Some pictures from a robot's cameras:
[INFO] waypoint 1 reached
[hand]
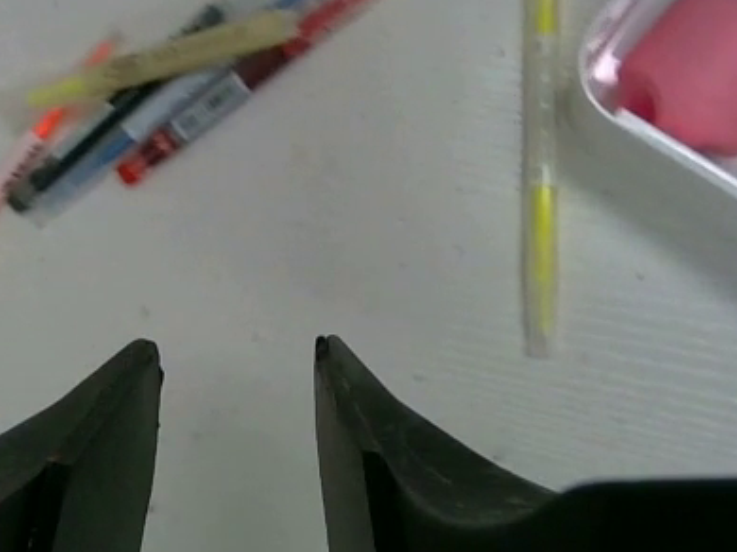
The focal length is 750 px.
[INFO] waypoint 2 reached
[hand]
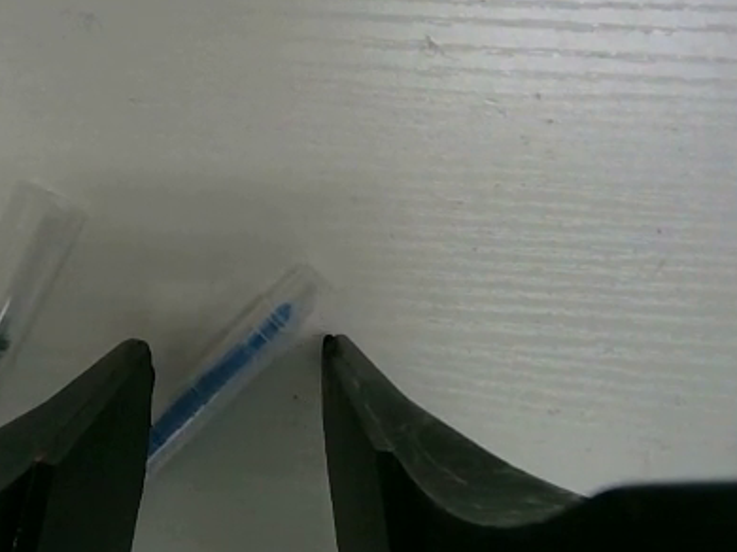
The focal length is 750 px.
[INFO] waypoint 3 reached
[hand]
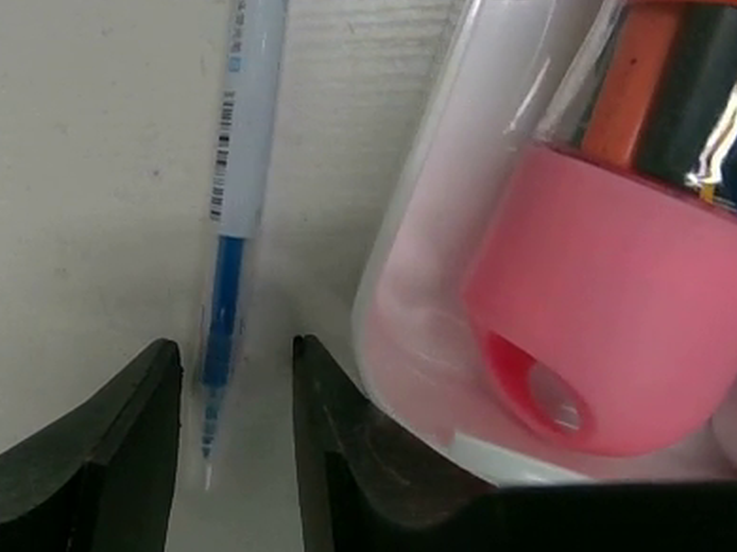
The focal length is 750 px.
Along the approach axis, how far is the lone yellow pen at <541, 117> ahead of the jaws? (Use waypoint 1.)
About 104 mm.
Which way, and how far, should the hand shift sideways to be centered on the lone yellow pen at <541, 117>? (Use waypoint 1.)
Looks like 94 mm to the right.
